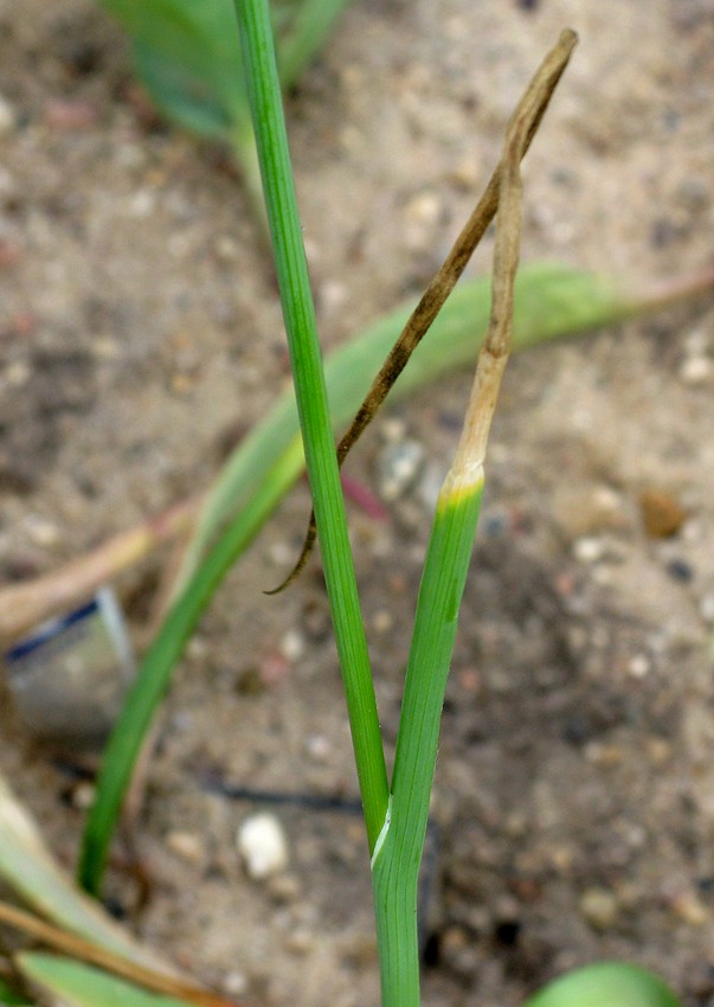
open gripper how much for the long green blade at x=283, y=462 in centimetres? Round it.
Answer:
1 cm
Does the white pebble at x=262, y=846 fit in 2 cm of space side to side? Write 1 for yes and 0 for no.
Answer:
1
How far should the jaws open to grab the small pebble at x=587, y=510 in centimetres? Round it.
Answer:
1 cm
